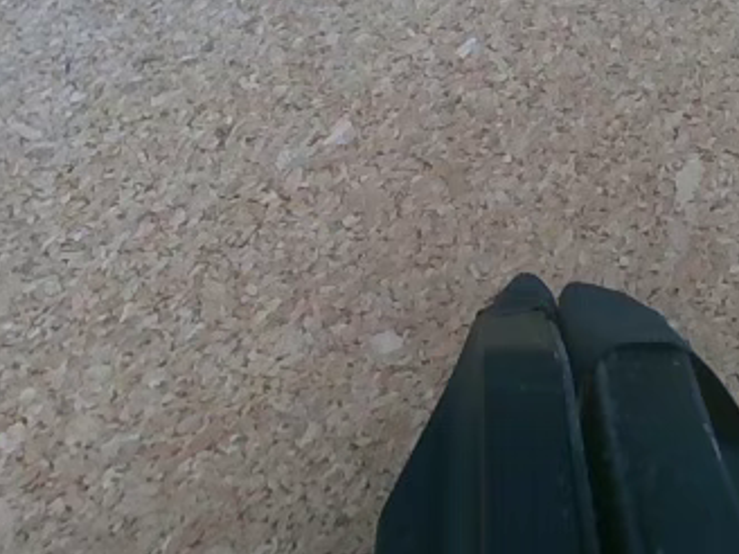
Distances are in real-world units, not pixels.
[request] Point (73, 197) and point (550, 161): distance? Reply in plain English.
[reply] Around 67 millimeters.
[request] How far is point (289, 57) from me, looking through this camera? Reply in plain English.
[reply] It's about 142 millimeters away.
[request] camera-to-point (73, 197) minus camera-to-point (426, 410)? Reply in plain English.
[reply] Point (73, 197) is farther by 26 millimeters.
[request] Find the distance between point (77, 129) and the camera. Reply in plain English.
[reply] It's about 137 millimeters away.
